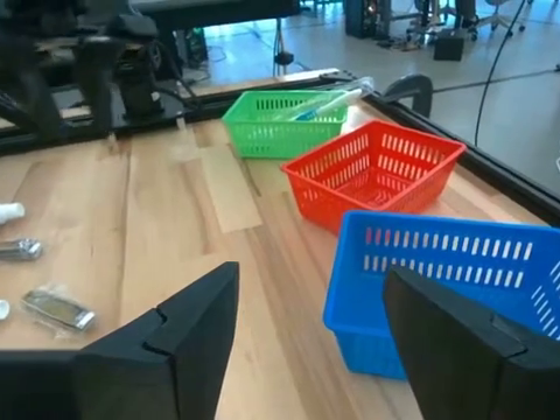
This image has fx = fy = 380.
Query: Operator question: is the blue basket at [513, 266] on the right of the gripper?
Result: yes
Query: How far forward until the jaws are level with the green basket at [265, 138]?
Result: 0.381 metres
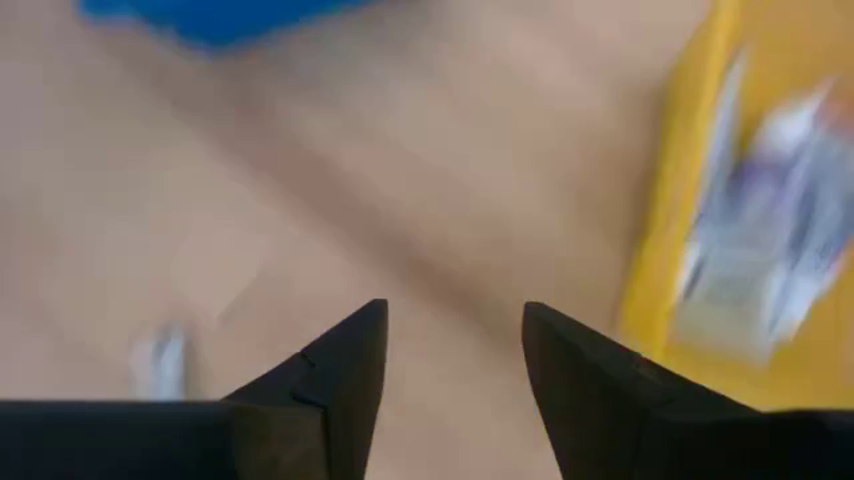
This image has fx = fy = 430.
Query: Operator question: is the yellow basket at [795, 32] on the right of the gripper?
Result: yes
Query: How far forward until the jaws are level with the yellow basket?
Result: 0.114 metres
